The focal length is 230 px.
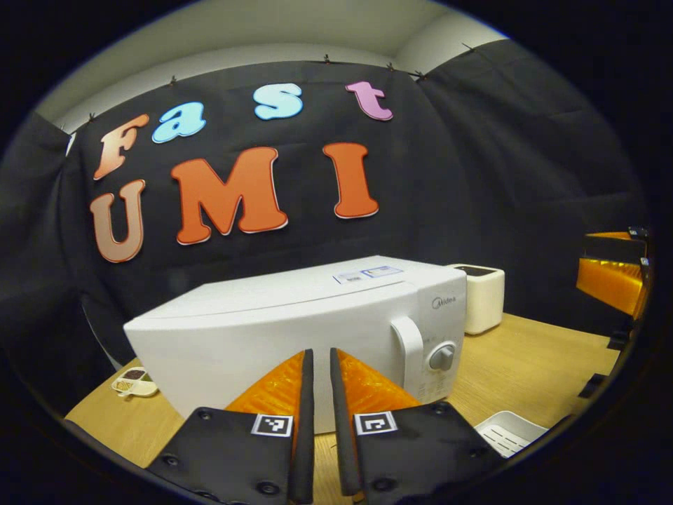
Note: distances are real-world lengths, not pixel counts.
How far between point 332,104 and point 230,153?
0.449 m

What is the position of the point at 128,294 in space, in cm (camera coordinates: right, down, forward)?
(-76.0, 17.6, 54.9)

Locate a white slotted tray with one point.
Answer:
(505, 435)

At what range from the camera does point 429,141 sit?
0.776 m

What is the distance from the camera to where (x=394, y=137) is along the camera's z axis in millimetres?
772

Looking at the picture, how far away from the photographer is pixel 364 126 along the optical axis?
2.417 feet

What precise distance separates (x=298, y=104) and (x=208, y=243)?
68.1cm

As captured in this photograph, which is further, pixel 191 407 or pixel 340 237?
pixel 340 237

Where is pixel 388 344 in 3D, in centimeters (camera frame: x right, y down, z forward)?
(5.3, 10.2, 20.1)

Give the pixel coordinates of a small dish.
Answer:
(134, 382)

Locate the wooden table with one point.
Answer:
(530,358)

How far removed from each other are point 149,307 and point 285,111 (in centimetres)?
97.8

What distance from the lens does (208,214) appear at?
0.616 meters

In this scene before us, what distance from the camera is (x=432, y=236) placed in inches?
31.15

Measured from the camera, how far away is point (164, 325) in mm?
164

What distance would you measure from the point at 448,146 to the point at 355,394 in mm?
1050

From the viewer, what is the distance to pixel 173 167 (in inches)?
22.20

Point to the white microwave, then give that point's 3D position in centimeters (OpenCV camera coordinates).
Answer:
(284, 330), at (-4.4, 7.7, 18.1)

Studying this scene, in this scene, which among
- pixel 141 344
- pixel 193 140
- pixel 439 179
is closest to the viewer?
pixel 141 344

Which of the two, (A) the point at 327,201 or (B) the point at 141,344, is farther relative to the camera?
(A) the point at 327,201

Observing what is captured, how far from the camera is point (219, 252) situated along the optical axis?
0.635 m
